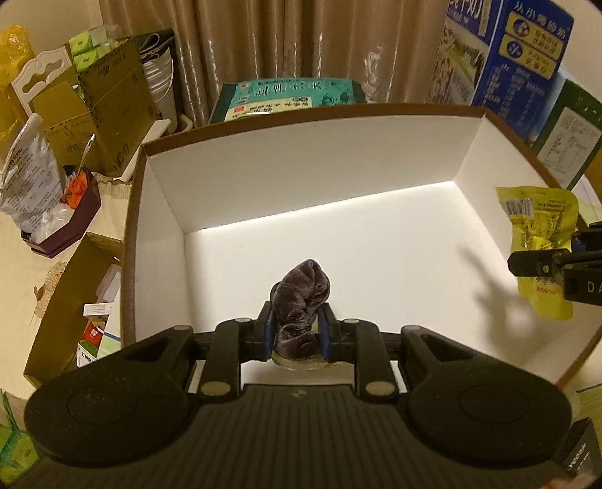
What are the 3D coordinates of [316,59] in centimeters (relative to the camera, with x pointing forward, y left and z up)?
(104.9, -8.0, 79.3)

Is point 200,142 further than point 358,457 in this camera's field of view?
Yes

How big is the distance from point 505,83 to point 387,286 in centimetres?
26.0

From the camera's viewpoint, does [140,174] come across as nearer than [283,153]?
Yes

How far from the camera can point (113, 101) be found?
0.693 metres

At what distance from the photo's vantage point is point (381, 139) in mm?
240

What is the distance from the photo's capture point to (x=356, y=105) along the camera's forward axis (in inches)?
8.19

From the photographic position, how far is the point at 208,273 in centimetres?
25.0

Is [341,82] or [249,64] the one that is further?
[249,64]

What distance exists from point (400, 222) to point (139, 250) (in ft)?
0.812

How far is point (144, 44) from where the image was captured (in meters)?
0.813

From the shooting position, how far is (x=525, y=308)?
22.4 centimetres

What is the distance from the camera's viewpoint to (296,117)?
20.3 centimetres

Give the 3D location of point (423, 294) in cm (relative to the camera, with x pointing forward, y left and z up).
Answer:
(24.0, -11.6, -5.0)

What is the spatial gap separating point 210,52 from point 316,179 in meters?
1.238

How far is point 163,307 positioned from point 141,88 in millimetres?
1086

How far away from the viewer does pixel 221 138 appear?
0.646 ft

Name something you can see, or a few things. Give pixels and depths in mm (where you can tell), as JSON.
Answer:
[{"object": "packet", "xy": [538, 226], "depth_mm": 143}, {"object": "silver bag", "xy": [26, 173]}, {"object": "dark hexagonal tray", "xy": [64, 230], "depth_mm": 556}, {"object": "worktop", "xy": [23, 263]}, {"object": "open white box", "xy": [339, 177], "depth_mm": 267}, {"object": "flat teal package", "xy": [290, 92], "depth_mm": 351}]
